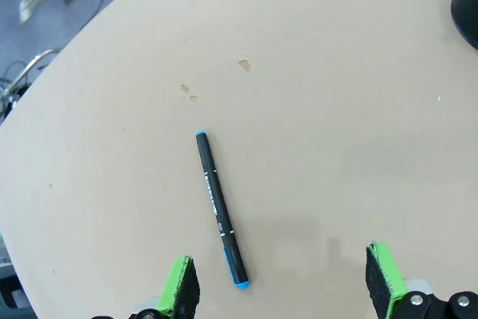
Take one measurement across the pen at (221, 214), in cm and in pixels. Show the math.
Physical span ≈ 13.1 cm
Edges: (197, 132), (243, 289)
Apparent span = √((243 - 197)² + (289 - 132)²) = 164 px
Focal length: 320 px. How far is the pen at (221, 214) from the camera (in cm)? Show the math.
Distance from the camera = focal length · physical span / apparent span = 320 · 13.1 / 164 = 25.6 cm
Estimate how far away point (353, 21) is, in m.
0.25
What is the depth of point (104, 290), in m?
0.26
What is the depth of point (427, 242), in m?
0.22
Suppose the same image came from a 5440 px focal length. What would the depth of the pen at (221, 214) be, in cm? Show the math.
Distance from the camera = focal length · physical span / apparent span = 5440 · 13.1 / 164 = 434.5 cm
